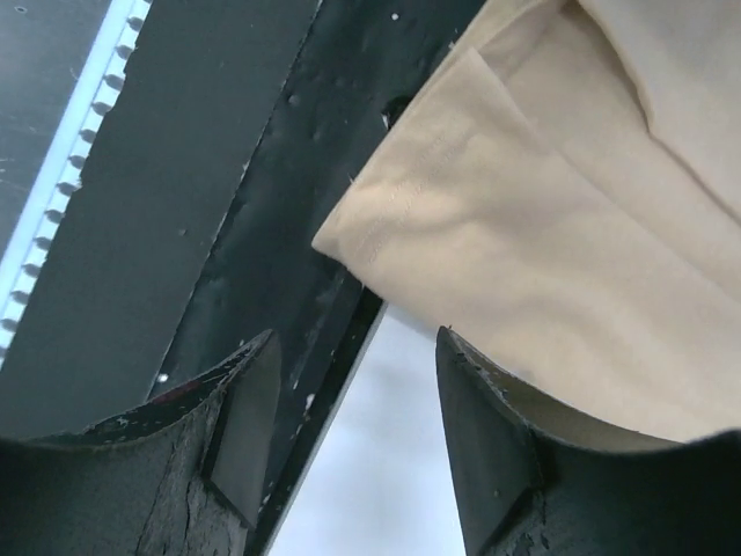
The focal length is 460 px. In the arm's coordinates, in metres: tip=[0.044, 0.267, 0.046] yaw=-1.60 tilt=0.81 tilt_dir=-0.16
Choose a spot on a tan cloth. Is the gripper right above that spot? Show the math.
Tan cloth: at (521, 213)
Going straight down, the gripper lands at: (347, 324)
Offset right in the image ≈ 0.073 m
Offset up in the image ≈ 0.046 m
Image right, in the arm's axes = (cos(yaw), sin(yaw)) = (cos(-1.60), sin(-1.60)) = (-0.029, -1.000)
Image up, in the arm's axes = (-sin(yaw), cos(yaw)) = (1.000, -0.029)
Move = offset right · image right + offset up · image up = 0.073 · (-0.029, -1.000) + 0.046 · (1.000, -0.029) = (0.044, -0.074) m
Goal = tip + move = (0.044, 0.267) + (0.044, -0.074) = (0.088, 0.193) m
Distance to move = √(0.044² + (-0.074)²) = 0.086 m
Lined up (within 0.02 m)? 0.086 ≥ 0.02, so no
